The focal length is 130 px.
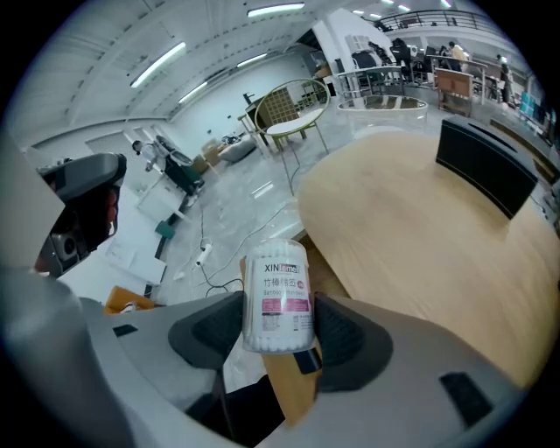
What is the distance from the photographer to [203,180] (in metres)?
2.73

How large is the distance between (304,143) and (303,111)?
9.857 ft

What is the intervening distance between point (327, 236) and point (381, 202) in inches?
4.41

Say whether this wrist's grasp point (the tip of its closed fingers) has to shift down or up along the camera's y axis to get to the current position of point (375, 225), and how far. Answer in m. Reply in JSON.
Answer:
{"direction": "up", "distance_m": 0.056}

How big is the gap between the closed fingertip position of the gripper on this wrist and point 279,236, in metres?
0.77

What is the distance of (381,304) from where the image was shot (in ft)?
0.39

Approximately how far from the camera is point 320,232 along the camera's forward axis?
21.3 centimetres

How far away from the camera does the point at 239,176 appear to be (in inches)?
73.75

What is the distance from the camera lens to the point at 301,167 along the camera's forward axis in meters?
1.26

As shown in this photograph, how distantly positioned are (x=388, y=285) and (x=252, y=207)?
3.878 ft

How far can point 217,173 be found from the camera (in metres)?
2.62

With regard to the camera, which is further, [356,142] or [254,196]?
[254,196]

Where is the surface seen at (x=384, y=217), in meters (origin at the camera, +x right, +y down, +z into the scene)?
(0.164, -0.015, 0.174)

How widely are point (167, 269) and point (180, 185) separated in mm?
1709

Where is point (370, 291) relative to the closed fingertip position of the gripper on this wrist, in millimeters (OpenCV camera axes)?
(118, 25, 25)

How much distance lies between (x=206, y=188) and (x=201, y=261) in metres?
1.82

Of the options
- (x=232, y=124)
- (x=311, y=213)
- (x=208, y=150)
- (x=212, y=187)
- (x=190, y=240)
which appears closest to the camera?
(x=311, y=213)

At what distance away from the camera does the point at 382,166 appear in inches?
9.01

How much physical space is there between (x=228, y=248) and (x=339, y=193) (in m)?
0.97

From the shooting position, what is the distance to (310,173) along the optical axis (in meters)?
0.32

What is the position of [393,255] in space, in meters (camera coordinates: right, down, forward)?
(0.150, 0.038, 0.140)

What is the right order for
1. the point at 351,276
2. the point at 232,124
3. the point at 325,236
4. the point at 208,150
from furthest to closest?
the point at 232,124
the point at 208,150
the point at 325,236
the point at 351,276

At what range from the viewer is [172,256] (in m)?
1.41

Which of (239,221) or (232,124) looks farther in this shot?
(232,124)

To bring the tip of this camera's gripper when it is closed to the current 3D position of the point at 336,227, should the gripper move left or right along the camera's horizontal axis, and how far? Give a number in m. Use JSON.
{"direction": "right", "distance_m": 0.100}

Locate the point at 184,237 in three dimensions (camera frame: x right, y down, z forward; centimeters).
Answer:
(-127.7, 13.9, 154.3)

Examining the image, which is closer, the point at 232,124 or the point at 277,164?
the point at 277,164
